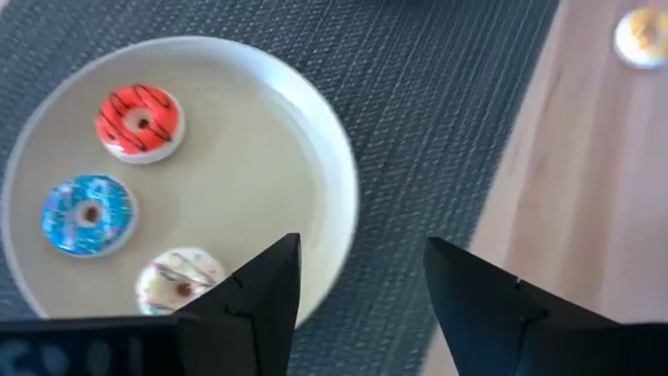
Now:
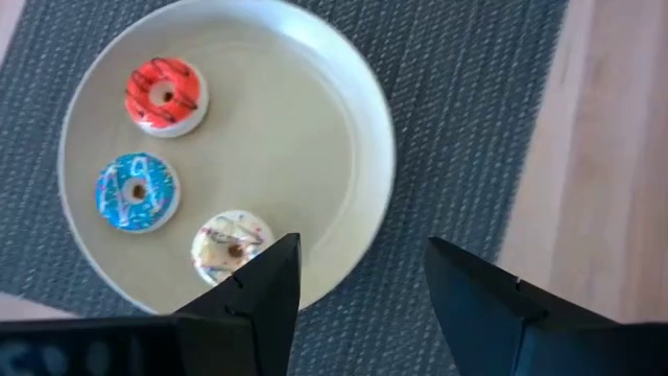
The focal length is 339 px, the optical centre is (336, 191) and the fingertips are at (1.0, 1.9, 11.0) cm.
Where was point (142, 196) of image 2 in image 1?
[94, 221]
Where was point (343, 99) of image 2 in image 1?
[315, 153]
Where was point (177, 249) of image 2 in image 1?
[123, 280]
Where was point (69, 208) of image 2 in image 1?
[8, 220]
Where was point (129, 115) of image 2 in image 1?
[99, 136]
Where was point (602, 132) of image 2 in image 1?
[539, 220]
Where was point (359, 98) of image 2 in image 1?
[331, 157]
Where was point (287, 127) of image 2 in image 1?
[257, 172]
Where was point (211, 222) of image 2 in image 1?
[164, 258]
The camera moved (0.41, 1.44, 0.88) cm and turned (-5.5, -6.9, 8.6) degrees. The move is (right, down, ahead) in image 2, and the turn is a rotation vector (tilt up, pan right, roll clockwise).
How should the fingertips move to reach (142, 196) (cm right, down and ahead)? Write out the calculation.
Match in image 1: (94, 221)
Lens distortion: small
Without the rotation = (94, 221) rotated by (5.5, 6.9, -8.6) degrees = (157, 218)
Parallax in y = 218 - 196 = 22 px
Pixels from centre = 218 - 191 = 27 px
Depth = (focal length × move down - pixels from centre × move ahead) / parallax = (339 × 1.44 - 27 × 0.88) / 22 = (488.16 - 23.76) / 22 = 464.4 / 22 = 21.1 cm
Right of the camera = (x - centre x) × depth / focal length = (142 - 336) × 21.1 / 339 = -12.1 cm
Down from the camera = (y - centre y) × depth / focal length = (196 - 191) × 21.1 / 339 = 0.3 cm
Offset = (right, down, depth) - fingertips = (-12.1, 0.3, 21.1) - (1.0, 1.9, 11.0) = (-13.1, -1.6, 10.1) cm
Would the fingertips close on that exact spot? no
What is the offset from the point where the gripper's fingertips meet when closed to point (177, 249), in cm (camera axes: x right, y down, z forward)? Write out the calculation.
Match in image 1: (123, 280)
Lens distortion: small, but the point shifts too little to triangulate reliably
Estimated depth ≈ 22.1 cm
Right of the camera = (x - centre x) × depth / focal length = (177 - 336) × 22.1 / 339 = -10.4 cm
Down from the camera = (y - centre y) × depth / focal length = (249 - 191) × 22.1 / 339 = 3.8 cm
Offset = (right, down, depth) - fingertips = (-10.4, 3.8, 22.1) - (1.0, 1.9, 11.0) = (-11.4, 1.9, 11.1) cm
Would the fingertips close on that exact spot? no
